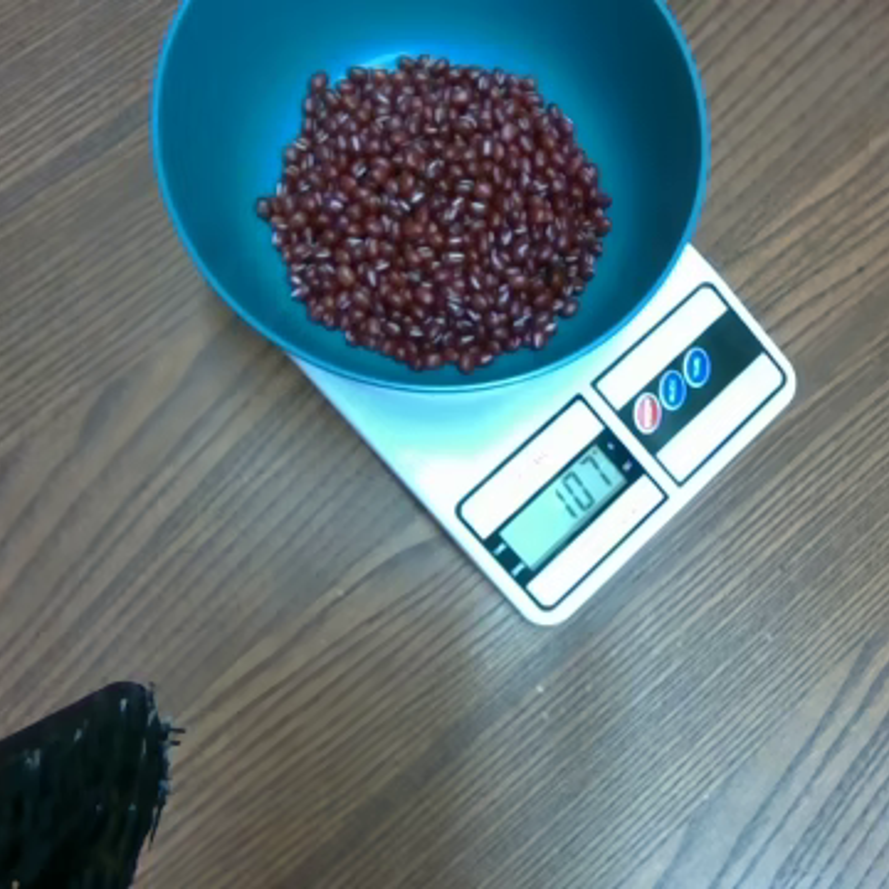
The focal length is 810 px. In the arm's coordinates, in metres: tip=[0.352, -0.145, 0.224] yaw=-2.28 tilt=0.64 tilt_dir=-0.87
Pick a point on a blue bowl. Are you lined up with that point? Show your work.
Blue bowl: pixel (598, 48)
Where the gripper would land if it went straight down: (482, 629)
Gap right in the image ≈ 0.033 m
Gap up in the image ≈ 0.209 m
Image right, in the arm's axes = (cos(yaw), sin(yaw)) = (cos(-2.28), sin(-2.28)) = (-0.651, -0.759)
Image up, in the arm's axes = (-sin(yaw), cos(yaw)) = (0.759, -0.651)
Move = gap right × image right + gap up × image up = 0.033 × (-0.651, -0.759) + 0.209 × (0.759, -0.651) = (0.137, -0.161) m
Goal = tip + move = (0.352, -0.145) + (0.137, -0.161) = (0.489, -0.306) m
Distance to move = √(0.137² + (-0.161)²) = 0.211 m
Lined up (within 0.02 m)? 0.211 ≥ 0.02, so no
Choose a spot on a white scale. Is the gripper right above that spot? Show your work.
White scale: pixel (556, 465)
Where the gripper would land if it went straight down: (482, 629)
Gap right in the image ≈ 0.026 m
Gap up in the image ≈ 0.065 m
Image right, in the arm's axes = (cos(yaw), sin(yaw)) = (cos(-2.28), sin(-2.28)) = (-0.651, -0.759)
Image up, in the arm's axes = (-sin(yaw), cos(yaw)) = (0.759, -0.651)
Move = gap right × image right + gap up × image up = 0.026 × (-0.651, -0.759) + 0.065 × (0.759, -0.651) = (0.032, -0.062) m
Goal = tip + move = (0.352, -0.145) + (0.032, -0.062) = (0.384, -0.207) m
Distance to move = √(0.032² + (-0.062)²) = 0.070 m
Lined up (within 0.02 m)? 0.070 ≥ 0.02, so no
